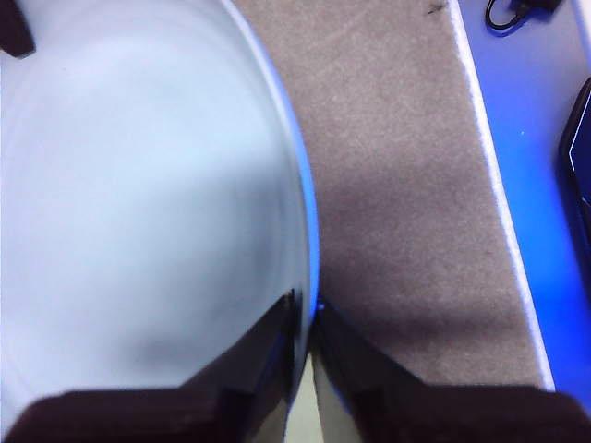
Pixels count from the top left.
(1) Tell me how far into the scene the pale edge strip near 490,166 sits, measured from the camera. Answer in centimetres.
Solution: 20.3 centimetres
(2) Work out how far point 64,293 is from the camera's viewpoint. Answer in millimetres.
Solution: 183 millimetres
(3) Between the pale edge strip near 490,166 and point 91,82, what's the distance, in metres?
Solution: 0.182 metres
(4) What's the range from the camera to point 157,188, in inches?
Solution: 6.6 inches
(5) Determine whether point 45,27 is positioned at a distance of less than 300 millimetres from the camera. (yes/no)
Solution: yes
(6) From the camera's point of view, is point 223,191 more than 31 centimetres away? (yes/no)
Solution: no
